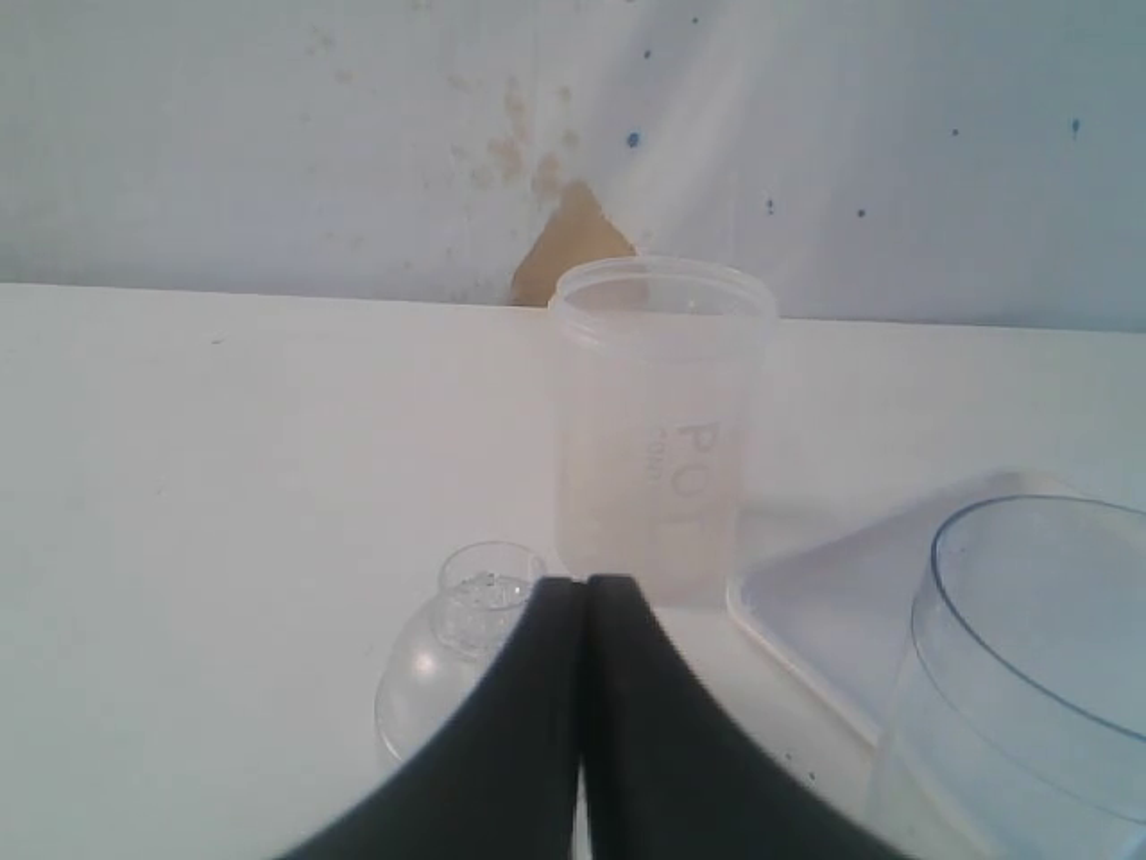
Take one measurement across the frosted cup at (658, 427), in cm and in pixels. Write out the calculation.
Physical span ≈ 8.1 cm
Edge pixels: (558, 410), (743, 443)
Span in the image = sqrt((743 - 558)^2 + (443 - 410)^2) = 188 px
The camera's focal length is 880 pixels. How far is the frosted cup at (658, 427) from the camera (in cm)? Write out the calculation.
Depth = focal length * physical span / span in the image = 880 * 8.1 / 188 = 37.9 cm
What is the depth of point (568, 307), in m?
0.366
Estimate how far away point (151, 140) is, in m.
0.668
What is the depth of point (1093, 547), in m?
0.232
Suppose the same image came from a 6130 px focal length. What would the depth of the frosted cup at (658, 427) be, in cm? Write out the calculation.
Depth = focal length * physical span / span in the image = 6130 * 8.1 / 188 = 264.1 cm
